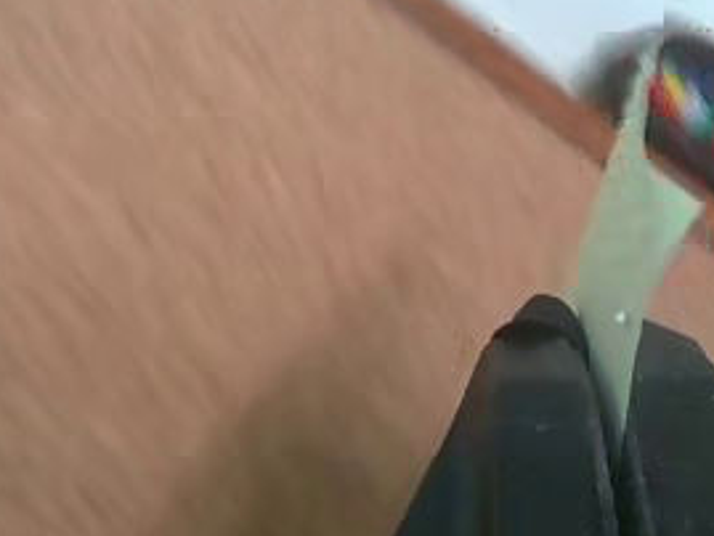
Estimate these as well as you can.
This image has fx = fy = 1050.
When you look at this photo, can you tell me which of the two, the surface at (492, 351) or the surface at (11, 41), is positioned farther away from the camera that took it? The surface at (11, 41)
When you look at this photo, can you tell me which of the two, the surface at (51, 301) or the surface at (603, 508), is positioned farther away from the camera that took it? The surface at (51, 301)
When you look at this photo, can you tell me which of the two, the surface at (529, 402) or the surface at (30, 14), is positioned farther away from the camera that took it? The surface at (30, 14)
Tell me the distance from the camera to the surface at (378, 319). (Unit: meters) 0.181 m
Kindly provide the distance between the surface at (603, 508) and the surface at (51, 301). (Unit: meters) 0.111 m
